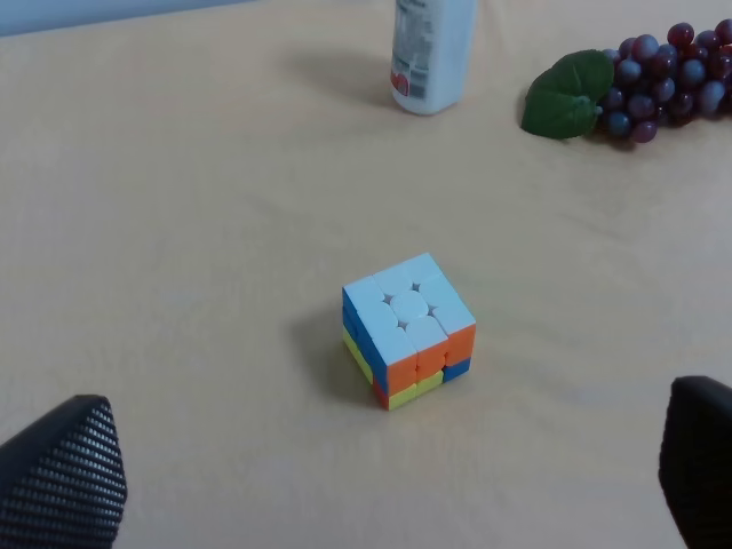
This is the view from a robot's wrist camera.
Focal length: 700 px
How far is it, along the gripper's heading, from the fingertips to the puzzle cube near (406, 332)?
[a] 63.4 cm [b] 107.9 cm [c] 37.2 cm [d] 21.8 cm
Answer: [d] 21.8 cm
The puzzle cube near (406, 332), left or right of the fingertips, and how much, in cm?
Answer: 1.8 cm right.
